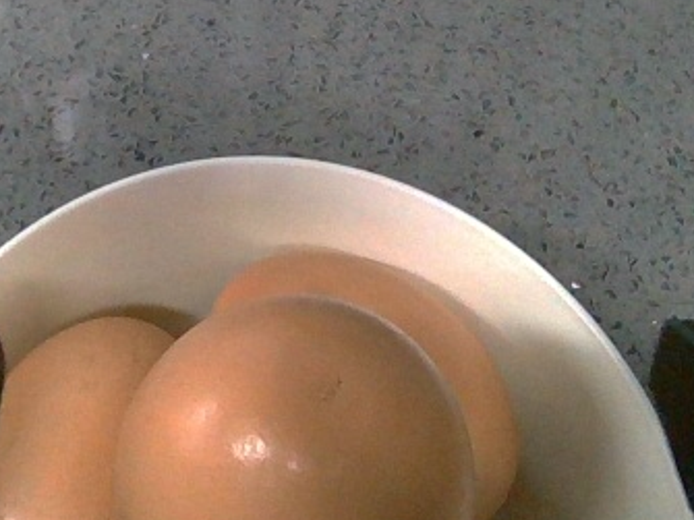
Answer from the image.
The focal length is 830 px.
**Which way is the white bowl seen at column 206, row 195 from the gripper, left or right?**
left

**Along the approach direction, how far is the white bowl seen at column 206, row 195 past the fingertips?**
around 0.045m

